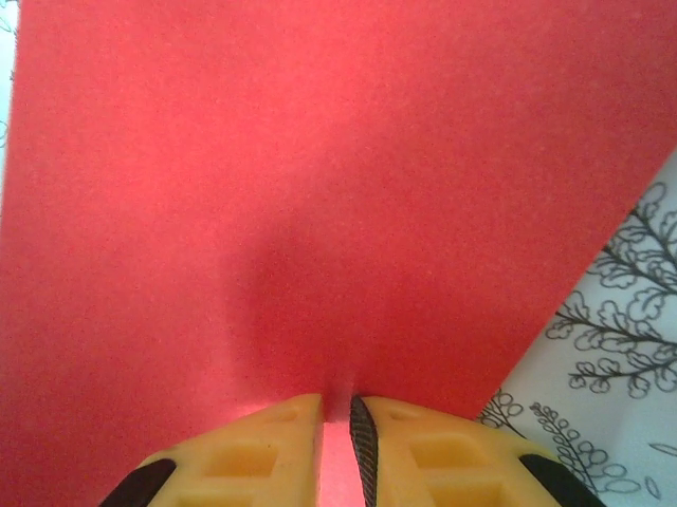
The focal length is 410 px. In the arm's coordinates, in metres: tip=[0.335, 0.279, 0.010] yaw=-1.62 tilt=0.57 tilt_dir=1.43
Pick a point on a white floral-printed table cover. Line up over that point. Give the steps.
White floral-printed table cover: at (590, 393)
Where the gripper would land: (346, 410)
Gap right in the picture ≈ 0.044 m
Gap up in the picture ≈ 0.023 m
Picture right, in the arm's axes = (cos(yaw), sin(yaw)) = (cos(-1.62), sin(-1.62)) = (-0.049, -0.999)
Picture up, in the arm's axes = (-sin(yaw), cos(yaw)) = (0.999, -0.049)
Move = gap right × picture right + gap up × picture up = 0.044 × (-0.049, -0.999) + 0.023 × (0.999, -0.049) = (0.021, -0.045) m
Goal = tip + move = (0.335, 0.279) + (0.021, -0.045) = (0.356, 0.234) m
Distance to move = √(0.021² + (-0.045)²) = 0.050 m
Lined up before moving (within 0.02 m)? 0.050 ≥ 0.02, so no
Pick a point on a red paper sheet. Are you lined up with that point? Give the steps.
Red paper sheet: at (271, 201)
Where the gripper would land: (346, 410)
Gap right in the picture ≈ -0.013 m
Gap up in the picture ≈ 0.047 m
Picture right, in the arm's axes = (cos(yaw), sin(yaw)) = (cos(-1.62), sin(-1.62)) = (-0.049, -0.999)
Picture up, in the arm's axes = (-sin(yaw), cos(yaw)) = (0.999, -0.049)
Move = gap right × picture right + gap up × picture up = -0.013 × (-0.049, -0.999) + 0.047 × (0.999, -0.049) = (0.048, 0.011) m
Goal = tip + move = (0.335, 0.279) + (0.048, 0.011) = (0.383, 0.290) m
Distance to move = √(0.048² + 0.011²) = 0.049 m
Lined up (within 0.02 m)? 0.049 ≥ 0.02, so no
